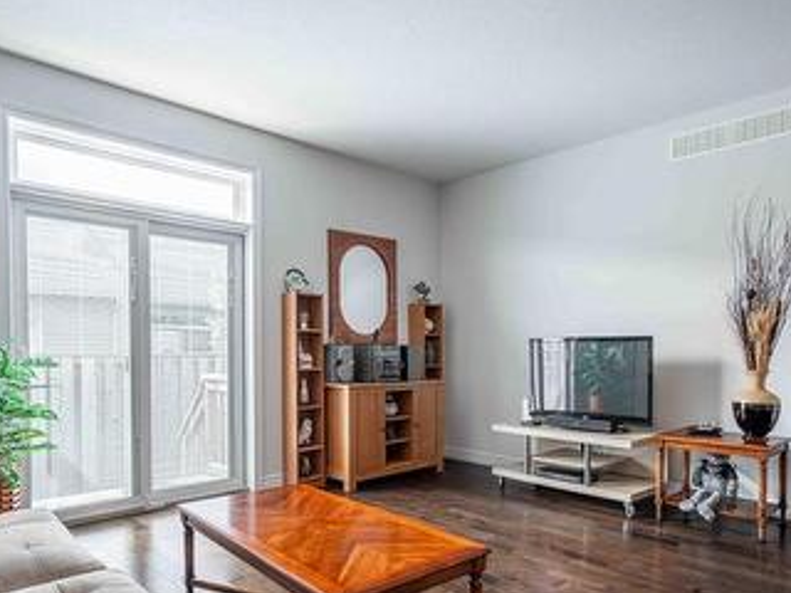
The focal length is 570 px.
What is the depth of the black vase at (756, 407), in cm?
302.7
